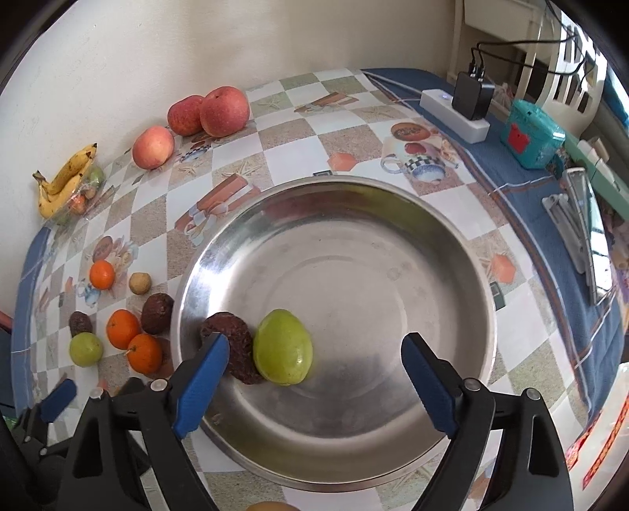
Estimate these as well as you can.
Prompt: How far away from the viewer does the point at (216, 458) sit, in centimeters?
Response: 14.3

Prompt: Depth estimate for the point at (364, 421), please. Use centimeters.
Response: 14.8

Prompt: Distance from camera to the point at (464, 297): does it exceed 10 centimetres?
Response: Yes.

Prompt: From where the camera stands, is the point at (222, 95) or the point at (320, 450) closer?
Response: point at (320, 450)

Prompt: What's the z-distance of the point at (255, 156) from the camera, in centimeters?
Response: 26.4

Prompt: Give me the direct distance from the point at (464, 297) to the point at (364, 421). Use centimeters.
Response: 12.0

